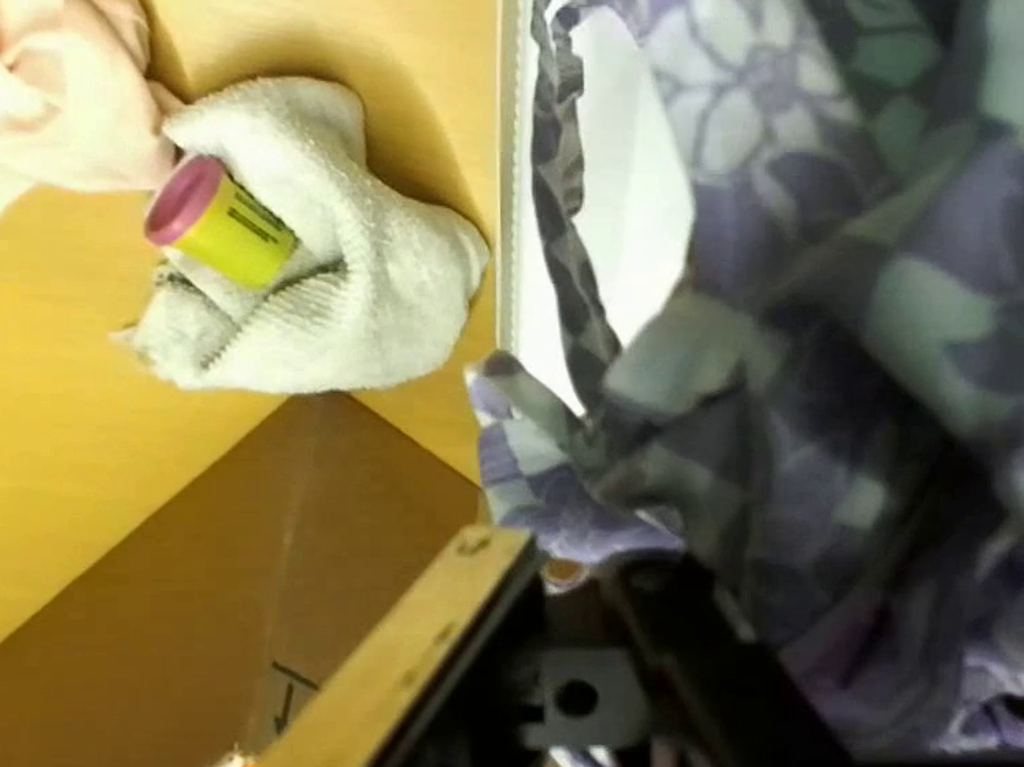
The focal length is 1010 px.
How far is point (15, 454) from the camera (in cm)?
62.6
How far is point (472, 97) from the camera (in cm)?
51.2
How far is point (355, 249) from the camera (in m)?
0.474
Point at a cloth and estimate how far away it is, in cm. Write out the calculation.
Location: (354, 325)
Opposite edges: (289, 392), (344, 89)
Apparent span = √((344 - 289)² + (392 - 89)²) = 308 px
True span ≈ 15.5 cm
Distance = focal length · true span / apparent span = 1010 · 15.5 / 308 = 50.8 cm
